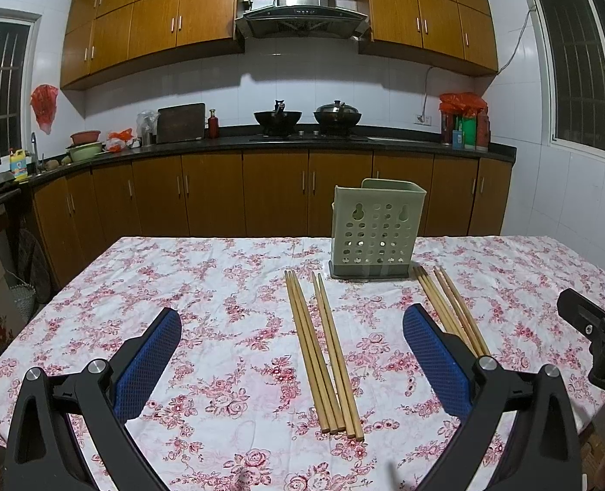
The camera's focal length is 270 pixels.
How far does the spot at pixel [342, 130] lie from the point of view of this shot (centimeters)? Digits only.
159.2

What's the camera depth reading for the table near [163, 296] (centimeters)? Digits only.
33.7

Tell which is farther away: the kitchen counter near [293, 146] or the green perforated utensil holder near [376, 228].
kitchen counter

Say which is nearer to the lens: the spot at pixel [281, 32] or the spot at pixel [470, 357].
spot at pixel [470, 357]

